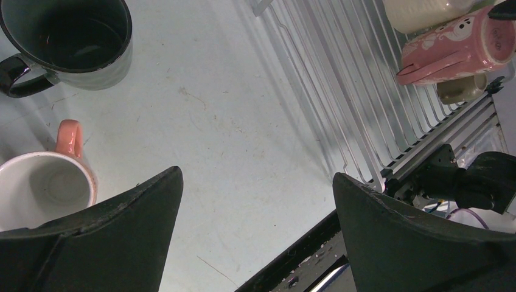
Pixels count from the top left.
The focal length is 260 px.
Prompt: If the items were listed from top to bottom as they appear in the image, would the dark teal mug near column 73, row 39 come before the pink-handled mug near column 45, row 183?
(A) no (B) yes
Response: B

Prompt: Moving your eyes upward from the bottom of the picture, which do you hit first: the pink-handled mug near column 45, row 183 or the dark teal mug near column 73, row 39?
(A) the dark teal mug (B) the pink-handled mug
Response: B

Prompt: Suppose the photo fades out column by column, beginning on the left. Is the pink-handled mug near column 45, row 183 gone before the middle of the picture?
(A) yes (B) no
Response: A

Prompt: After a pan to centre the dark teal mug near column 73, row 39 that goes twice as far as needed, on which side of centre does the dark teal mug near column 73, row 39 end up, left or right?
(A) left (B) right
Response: B

